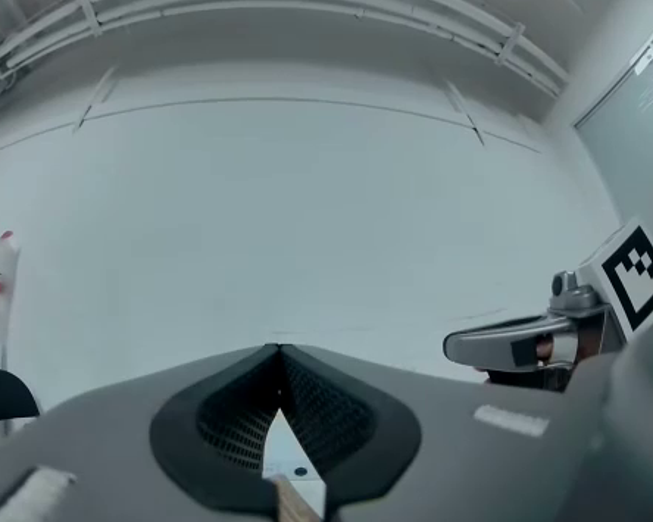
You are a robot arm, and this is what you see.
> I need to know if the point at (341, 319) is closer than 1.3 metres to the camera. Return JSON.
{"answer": true}
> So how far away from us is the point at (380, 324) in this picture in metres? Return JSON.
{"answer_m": 0.748}
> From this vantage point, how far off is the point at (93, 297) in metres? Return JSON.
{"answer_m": 0.513}
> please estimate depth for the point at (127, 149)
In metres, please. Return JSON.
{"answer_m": 0.676}
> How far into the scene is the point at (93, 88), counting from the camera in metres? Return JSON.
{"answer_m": 0.696}
